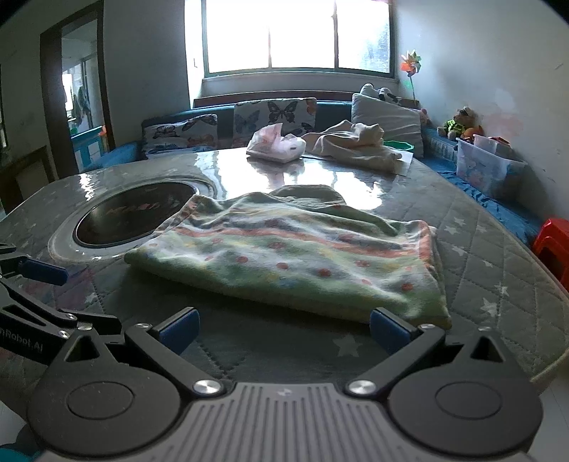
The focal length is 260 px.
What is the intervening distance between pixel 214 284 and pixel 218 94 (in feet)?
8.80

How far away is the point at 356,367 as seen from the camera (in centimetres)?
16.4

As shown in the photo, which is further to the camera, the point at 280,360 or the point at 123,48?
the point at 123,48

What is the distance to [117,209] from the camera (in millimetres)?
410

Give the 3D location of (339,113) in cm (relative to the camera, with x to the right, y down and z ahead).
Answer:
(43.9, -103.8, 186.9)

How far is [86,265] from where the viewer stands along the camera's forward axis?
269 millimetres

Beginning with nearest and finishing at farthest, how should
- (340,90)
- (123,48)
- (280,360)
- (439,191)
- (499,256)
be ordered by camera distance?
(280,360)
(499,256)
(439,191)
(123,48)
(340,90)

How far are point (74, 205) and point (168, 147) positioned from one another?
148.1cm

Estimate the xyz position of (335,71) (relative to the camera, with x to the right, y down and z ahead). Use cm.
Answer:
(56.1, -188.5, 237.5)

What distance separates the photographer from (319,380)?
0.16 metres

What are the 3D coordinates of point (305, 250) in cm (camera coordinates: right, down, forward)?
(1.9, 0.4, 23.6)

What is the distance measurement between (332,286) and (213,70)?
2.98 meters

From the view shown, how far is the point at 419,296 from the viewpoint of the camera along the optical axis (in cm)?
18.4

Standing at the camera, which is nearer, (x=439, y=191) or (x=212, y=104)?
(x=439, y=191)

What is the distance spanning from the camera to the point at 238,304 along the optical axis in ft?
0.72

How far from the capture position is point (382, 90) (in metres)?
1.85

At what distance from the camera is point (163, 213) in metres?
0.38

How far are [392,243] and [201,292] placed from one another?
7.42 inches

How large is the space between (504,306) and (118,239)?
479 mm

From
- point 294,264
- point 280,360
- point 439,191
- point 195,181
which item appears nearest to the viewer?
point 280,360

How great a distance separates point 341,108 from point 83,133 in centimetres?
323.4

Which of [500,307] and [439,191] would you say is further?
[439,191]

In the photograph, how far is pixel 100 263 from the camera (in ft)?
0.89
